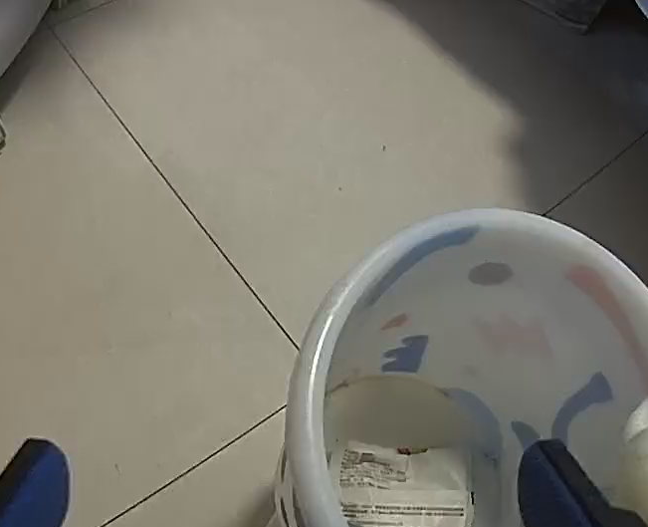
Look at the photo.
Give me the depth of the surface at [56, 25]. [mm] approx. 723 millimeters
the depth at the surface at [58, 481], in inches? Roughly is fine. approx. 4 inches
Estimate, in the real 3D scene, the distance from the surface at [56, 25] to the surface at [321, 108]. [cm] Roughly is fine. approx. 38 centimeters
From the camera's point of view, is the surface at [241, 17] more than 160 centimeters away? no
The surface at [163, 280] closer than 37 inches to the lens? yes
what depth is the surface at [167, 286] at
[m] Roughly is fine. approx. 0.56 meters
